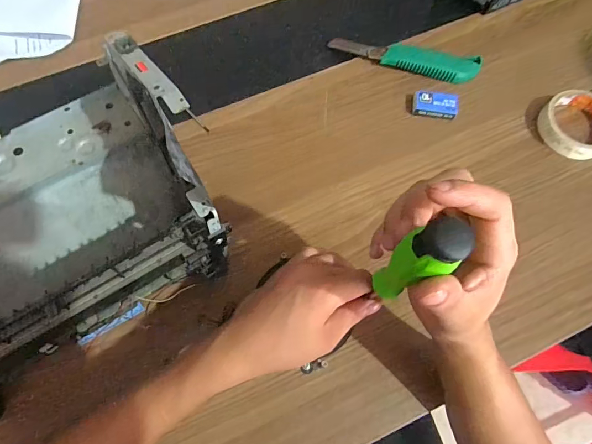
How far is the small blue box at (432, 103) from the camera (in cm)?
49.4
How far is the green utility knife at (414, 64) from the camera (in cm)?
51.4
